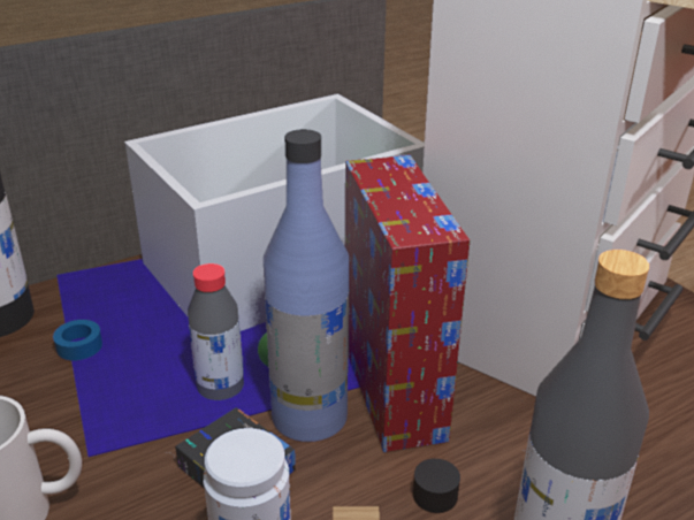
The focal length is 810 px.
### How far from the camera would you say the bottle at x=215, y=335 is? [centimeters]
78.9 cm.

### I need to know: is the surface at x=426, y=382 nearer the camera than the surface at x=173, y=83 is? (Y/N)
Y.

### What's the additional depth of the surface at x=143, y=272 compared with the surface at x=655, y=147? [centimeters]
29.5 cm.

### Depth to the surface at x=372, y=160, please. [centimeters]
79.1 cm.

